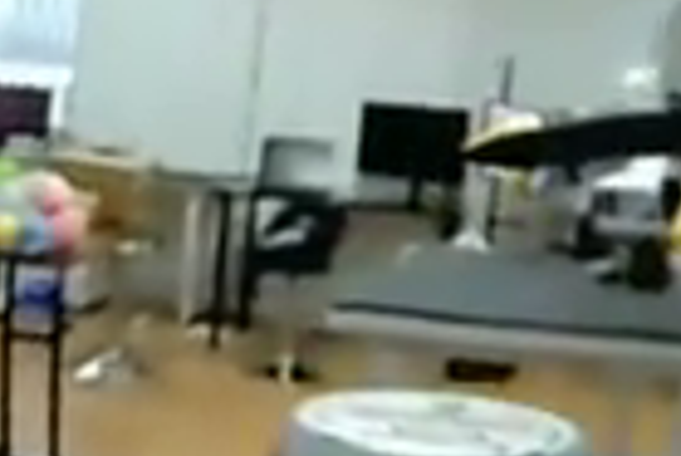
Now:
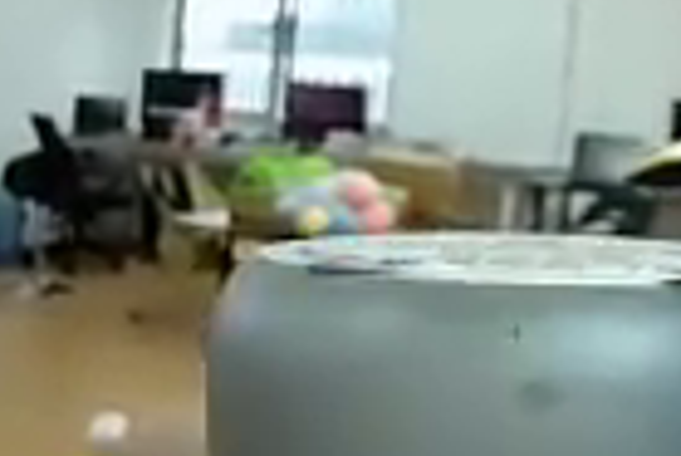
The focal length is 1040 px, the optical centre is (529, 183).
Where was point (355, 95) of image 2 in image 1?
[40, 98]
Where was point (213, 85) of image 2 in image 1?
out of view
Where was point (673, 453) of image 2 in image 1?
moved
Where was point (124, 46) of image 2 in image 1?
out of view
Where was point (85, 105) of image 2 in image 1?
out of view
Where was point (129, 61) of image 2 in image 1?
out of view
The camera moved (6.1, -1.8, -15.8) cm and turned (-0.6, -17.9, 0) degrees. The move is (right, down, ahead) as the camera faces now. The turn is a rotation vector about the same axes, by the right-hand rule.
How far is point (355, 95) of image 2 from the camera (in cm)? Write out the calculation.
Match in image 1: (40, 98)
Lens distortion: too large to triangulate
Estimated depth ≈ 572.7 cm
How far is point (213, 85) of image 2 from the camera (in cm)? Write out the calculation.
Match in image 1: out of view, so can't triangulate
Estimated depth ≈ 585.7 cm
